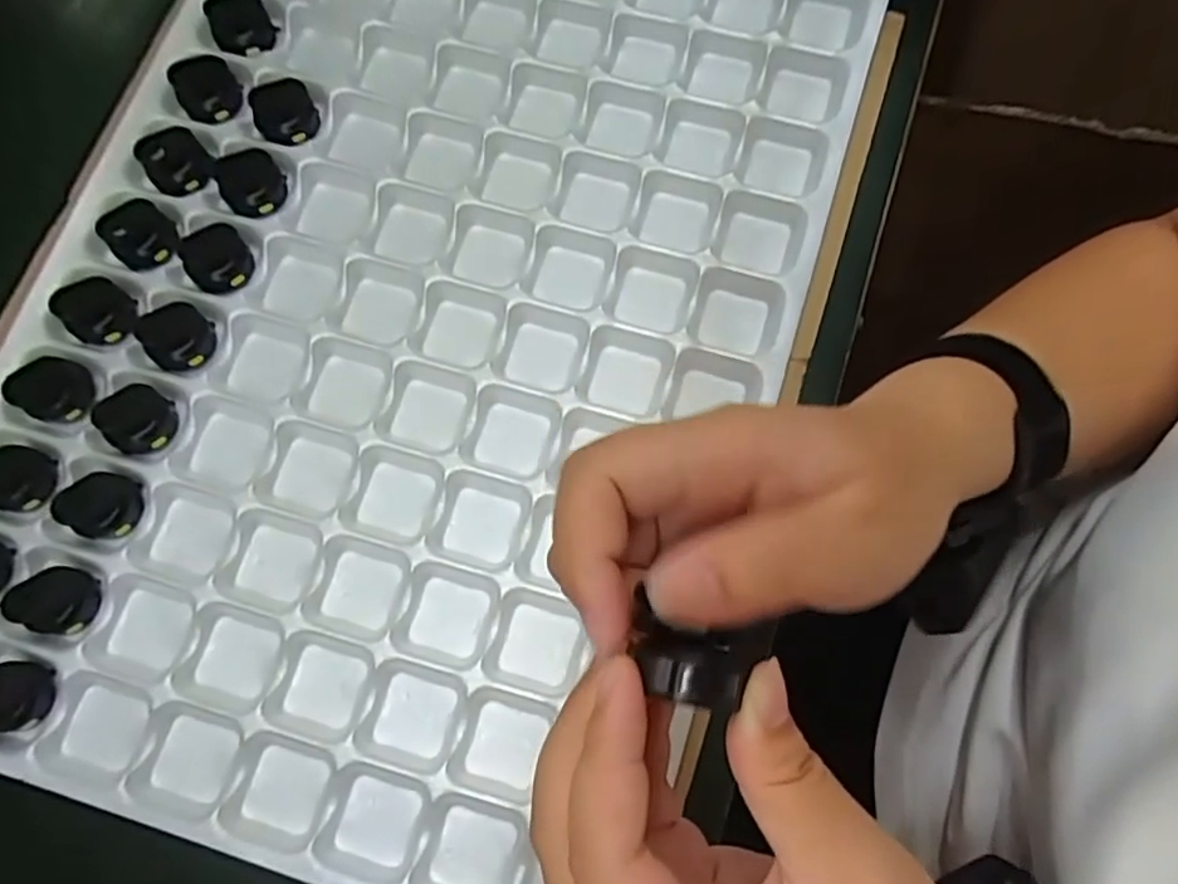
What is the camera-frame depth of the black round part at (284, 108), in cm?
38.0
